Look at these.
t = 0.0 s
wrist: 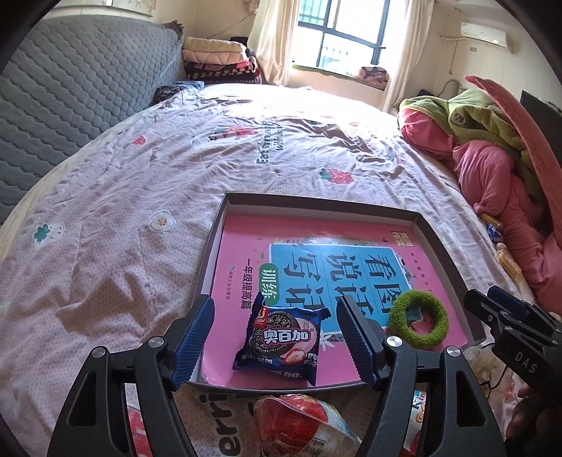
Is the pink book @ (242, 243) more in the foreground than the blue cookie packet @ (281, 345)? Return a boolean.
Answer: False
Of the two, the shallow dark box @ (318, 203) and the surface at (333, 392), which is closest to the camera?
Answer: The surface at (333, 392).
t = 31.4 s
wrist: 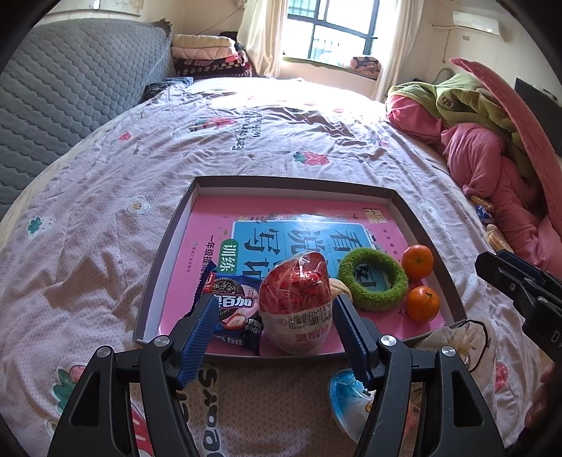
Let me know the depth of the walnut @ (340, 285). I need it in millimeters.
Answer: Roughly 172 millimetres.
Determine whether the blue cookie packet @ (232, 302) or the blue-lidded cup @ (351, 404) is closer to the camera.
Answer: The blue-lidded cup.
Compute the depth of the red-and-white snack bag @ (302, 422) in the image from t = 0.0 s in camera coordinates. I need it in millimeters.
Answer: Roughly 89 millimetres.
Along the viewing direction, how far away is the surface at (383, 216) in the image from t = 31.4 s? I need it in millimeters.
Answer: Roughly 289 millimetres.
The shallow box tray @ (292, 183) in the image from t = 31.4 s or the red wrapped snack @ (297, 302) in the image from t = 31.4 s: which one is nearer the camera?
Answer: The red wrapped snack.
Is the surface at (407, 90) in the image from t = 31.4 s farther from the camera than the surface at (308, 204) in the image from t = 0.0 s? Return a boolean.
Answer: True
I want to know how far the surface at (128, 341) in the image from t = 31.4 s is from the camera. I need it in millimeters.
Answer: Roughly 146 millimetres.
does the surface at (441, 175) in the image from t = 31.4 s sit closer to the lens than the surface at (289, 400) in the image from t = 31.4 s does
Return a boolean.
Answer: False
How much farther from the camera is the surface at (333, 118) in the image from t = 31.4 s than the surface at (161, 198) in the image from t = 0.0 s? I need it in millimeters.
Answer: 314 millimetres.
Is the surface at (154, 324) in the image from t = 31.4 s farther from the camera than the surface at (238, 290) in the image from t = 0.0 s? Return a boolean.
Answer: False
